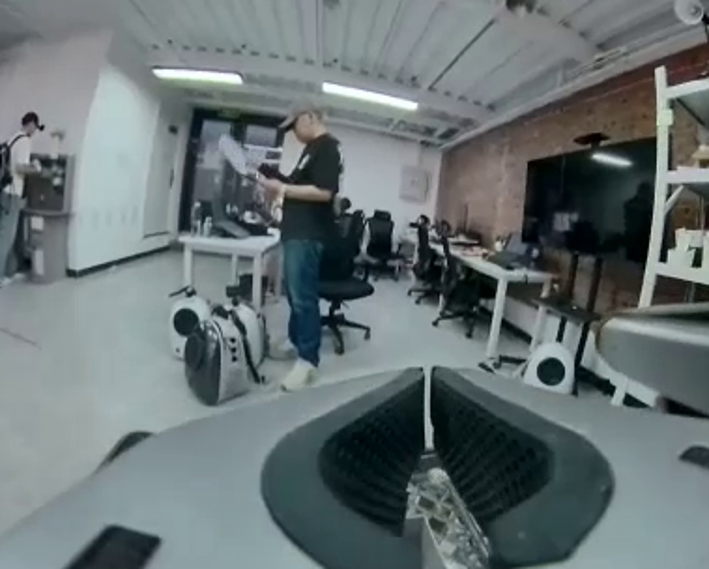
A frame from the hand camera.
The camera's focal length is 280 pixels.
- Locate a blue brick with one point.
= not in the image
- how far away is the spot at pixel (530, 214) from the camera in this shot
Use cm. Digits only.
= 188
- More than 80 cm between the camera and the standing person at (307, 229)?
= yes
